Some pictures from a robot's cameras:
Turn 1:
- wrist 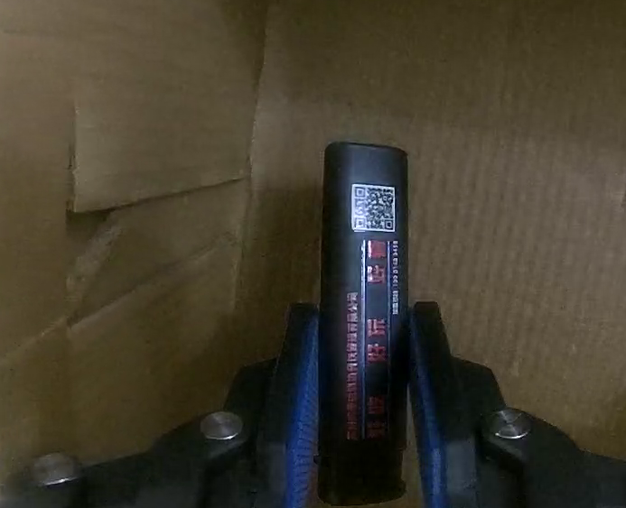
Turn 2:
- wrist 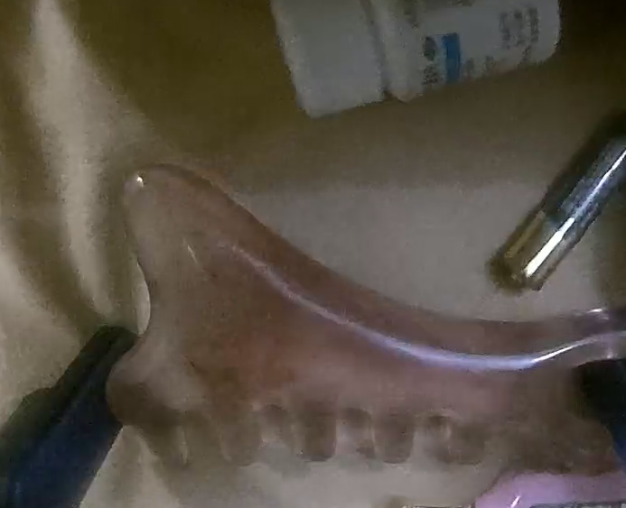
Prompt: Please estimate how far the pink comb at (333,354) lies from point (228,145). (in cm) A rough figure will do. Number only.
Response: 5

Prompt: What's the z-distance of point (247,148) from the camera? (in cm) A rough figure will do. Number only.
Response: 11

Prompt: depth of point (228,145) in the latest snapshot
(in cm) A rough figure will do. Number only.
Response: 11

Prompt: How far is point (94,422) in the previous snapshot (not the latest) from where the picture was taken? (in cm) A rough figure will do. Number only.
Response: 10

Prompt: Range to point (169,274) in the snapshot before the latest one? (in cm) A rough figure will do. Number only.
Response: 12

